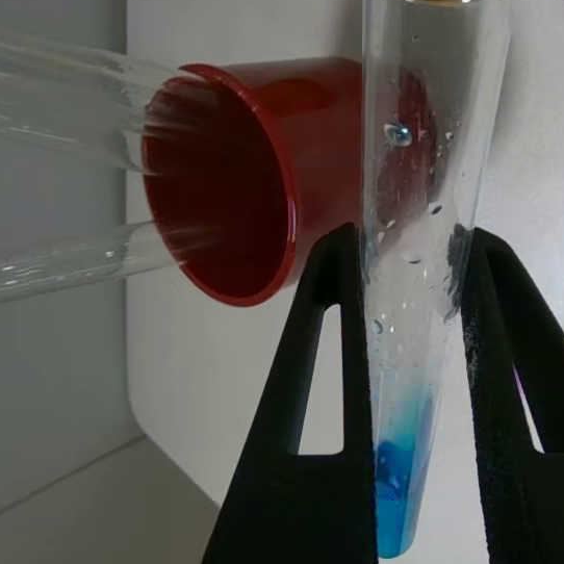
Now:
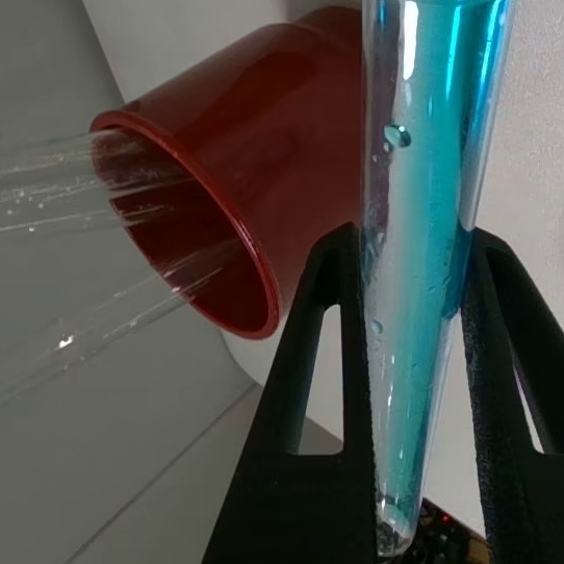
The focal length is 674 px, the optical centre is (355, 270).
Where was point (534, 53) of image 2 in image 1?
[541, 130]
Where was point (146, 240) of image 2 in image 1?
[159, 199]
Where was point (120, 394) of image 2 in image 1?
[7, 400]
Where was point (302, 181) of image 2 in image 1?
[341, 167]
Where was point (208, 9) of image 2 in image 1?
[254, 43]
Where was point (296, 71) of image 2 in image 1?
[351, 86]
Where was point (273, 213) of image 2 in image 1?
[315, 181]
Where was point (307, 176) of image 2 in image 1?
[345, 165]
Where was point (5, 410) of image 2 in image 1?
out of view
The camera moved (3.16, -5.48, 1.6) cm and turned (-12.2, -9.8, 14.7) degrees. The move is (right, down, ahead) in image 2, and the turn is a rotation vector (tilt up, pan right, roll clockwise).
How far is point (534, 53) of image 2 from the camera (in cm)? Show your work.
Match in image 1: (541, 130)
Lens distortion: small
With the camera's turn undone = (541, 130) rotated by (12.2, 9.8, -14.7) degrees = (624, -109)
Shift in y = -109 - 53 = -162 px
Pixels from centre = -109 - 270 = -379 px
Depth = (focal length * move down - pixels from centre * move ahead) / shift = (674 * (-5.48) - (-379) * 1.6) / (-162) = (-3693.52 - (-606.4)) / (-162) = -3087.12 / (-162) = 19.1 cm
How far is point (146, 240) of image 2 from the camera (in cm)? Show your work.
Match in image 1: (159, 199)
Lens distortion: small
With the camera's turn undone = (159, 199) rotated by (12.2, 9.8, -14.7) degrees = (244, 94)
Shift in y = 94 - 240 = -146 px
Pixels from centre = 94 - 270 = -176 px
Depth = (focal length * move down - pixels from centre * move ahead) / shift = (674 * (-5.48) - (-176) * 1.6) / (-146) = (-3693.52 - (-281.6)) / (-146) = -3411.92 / (-146) = 23.4 cm
